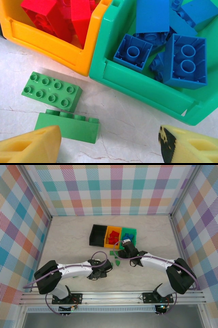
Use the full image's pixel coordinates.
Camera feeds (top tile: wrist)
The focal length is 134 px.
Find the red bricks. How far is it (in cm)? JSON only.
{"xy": [65, 17], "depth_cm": 16.5}
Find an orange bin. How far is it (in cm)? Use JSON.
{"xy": [51, 44], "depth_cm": 14.9}
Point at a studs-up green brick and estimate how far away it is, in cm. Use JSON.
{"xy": [51, 91], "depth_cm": 15.7}
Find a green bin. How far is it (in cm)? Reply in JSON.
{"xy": [143, 88], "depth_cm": 13.3}
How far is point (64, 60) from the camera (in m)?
0.151
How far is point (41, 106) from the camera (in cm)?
17.2
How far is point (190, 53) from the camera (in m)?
0.128
